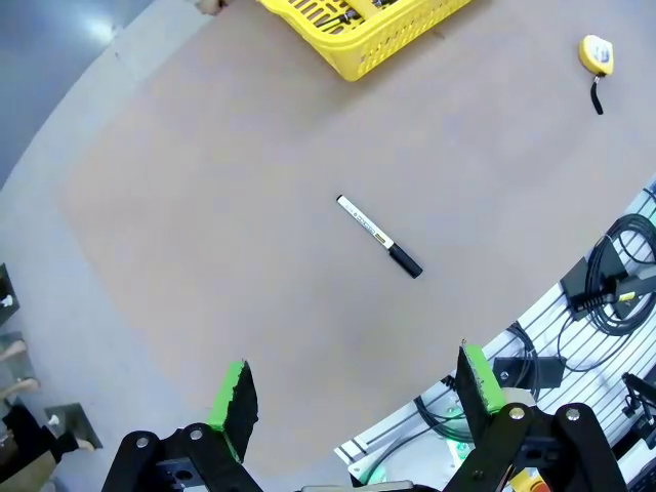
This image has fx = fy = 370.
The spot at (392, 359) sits 18.2 inches from the camera.
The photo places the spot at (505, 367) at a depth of 22.7 inches.
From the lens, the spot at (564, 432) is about 3.0 inches away.
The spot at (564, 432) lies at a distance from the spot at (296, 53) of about 19.3 inches.
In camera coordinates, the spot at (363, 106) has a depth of 17.4 inches.
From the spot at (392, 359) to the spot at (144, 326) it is 14.1 inches.
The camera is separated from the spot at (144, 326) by 19.7 inches.
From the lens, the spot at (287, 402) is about 19.0 inches away.
